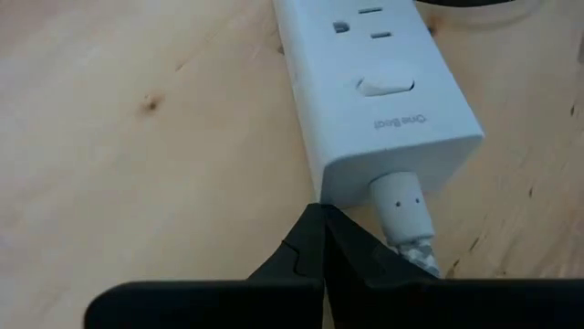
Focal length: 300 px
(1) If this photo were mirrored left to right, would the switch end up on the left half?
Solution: Yes.
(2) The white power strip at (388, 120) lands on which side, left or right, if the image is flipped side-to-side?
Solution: Left.
